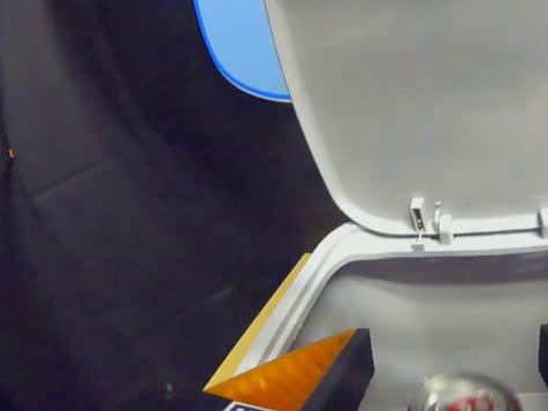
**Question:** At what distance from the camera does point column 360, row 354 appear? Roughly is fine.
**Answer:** The camera is 15 cm from point column 360, row 354.

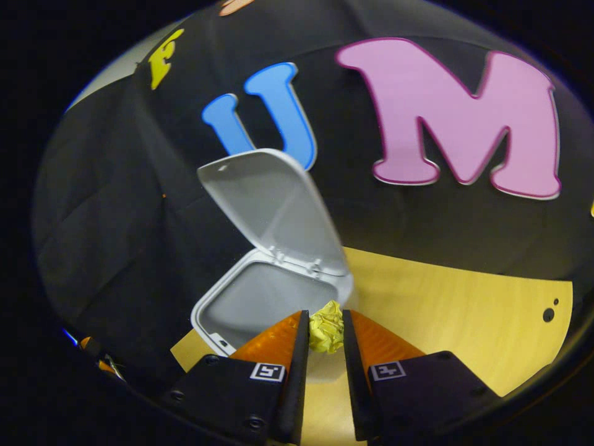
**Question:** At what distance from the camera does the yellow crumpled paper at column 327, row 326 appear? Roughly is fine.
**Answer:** The camera is 12 cm from the yellow crumpled paper at column 327, row 326.

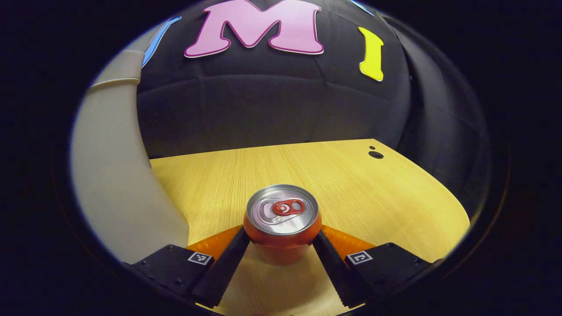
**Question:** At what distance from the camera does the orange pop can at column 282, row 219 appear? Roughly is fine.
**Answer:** The camera is 10 cm from the orange pop can at column 282, row 219.

